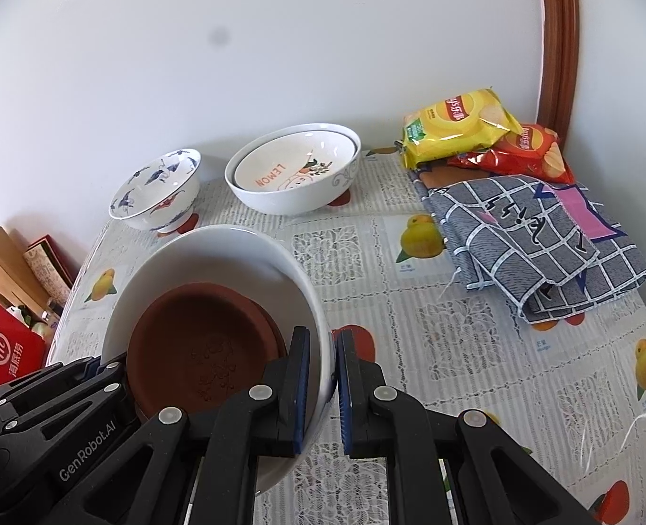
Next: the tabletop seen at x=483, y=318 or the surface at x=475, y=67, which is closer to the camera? The tabletop seen at x=483, y=318.
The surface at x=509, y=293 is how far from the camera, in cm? 21.0 cm.
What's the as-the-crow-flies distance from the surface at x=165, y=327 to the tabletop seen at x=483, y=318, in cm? 26.6 cm.
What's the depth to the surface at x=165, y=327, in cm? 12.1 cm.
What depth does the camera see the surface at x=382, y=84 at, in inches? 16.6 in.
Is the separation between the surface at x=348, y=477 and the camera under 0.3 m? Yes.
